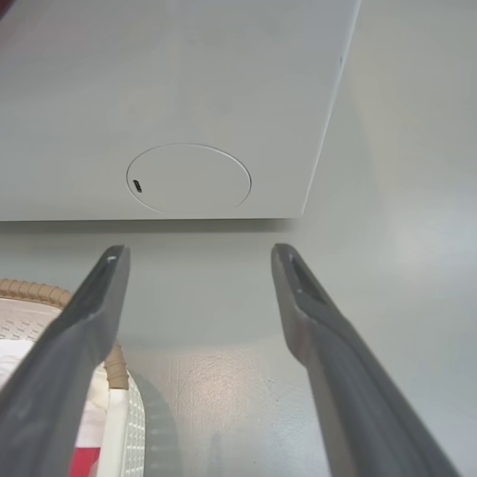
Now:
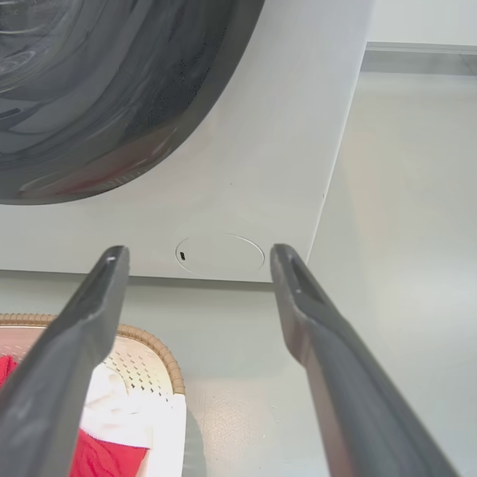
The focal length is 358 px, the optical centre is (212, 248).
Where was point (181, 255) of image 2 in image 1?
[136, 185]
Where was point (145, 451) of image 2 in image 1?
[97, 451]
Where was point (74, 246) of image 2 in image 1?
out of view
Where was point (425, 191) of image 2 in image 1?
[450, 100]
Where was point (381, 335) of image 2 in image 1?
[406, 279]
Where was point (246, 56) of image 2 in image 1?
out of view
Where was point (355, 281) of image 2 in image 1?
[369, 214]
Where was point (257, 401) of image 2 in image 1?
[249, 373]
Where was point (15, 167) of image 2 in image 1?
out of view
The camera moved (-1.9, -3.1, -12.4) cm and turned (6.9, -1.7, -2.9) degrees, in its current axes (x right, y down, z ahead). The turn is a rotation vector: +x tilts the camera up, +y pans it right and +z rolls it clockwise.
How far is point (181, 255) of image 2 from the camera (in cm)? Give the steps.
Match in image 1: (136, 185)
Lens distortion: small
Without the rotation = (136, 185) rotated by (-6.9, 1.7, 2.9) degrees = (150, 226)
Parallax in x = 150 − 181 = -31 px
Pixels from centre = 150 − 212 = -62 px
Depth = (focal length × move right − pixels from centre × move ahead) / parallax = (358 × (-1.9) − (-62) × (-12.4)) / (-31) = (-680.2 − 768.8) / (-31) = -1449 / (-31) = 46.7 cm
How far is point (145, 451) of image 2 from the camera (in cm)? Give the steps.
Match in image 1: (97, 451)
Lens distortion: small
Without the rotation = (97, 451) rotated by (-6.9, 1.7, 2.9) degrees = (88, 503)
Parallax in x = 88 − 145 = -57 px
Pixels from centre = 88 − 212 = -124 px
Depth = (focal length × move right − pixels from centre × move ahead) / parallax = (358 × (-1.9) − (-124) × (-12.4)) / (-57) = (-680.2 − 1537.6) / (-57) = -2217.8 / (-57) = 38.9 cm
